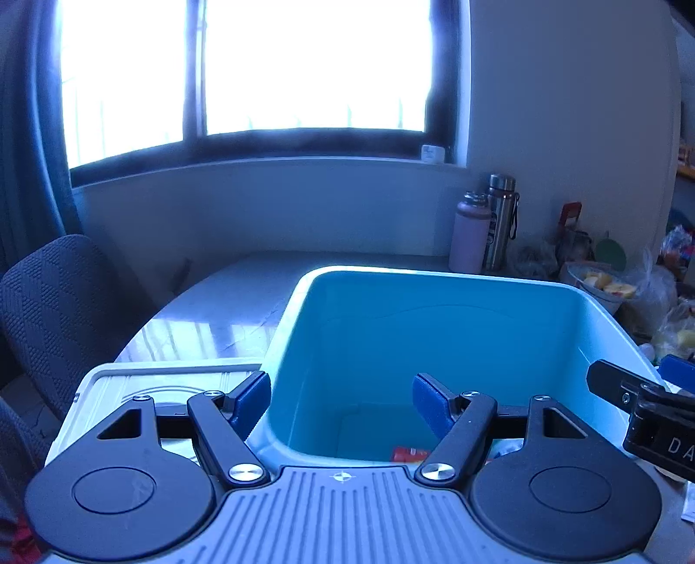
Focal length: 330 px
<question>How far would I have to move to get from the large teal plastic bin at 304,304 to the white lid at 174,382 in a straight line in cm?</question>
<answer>The distance is about 25cm.</answer>
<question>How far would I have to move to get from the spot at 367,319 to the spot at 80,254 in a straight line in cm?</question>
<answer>The distance is about 81cm.</answer>
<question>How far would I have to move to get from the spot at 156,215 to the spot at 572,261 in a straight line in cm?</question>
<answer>The distance is about 109cm.</answer>
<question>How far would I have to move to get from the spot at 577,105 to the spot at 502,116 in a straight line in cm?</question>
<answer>The distance is about 25cm.</answer>
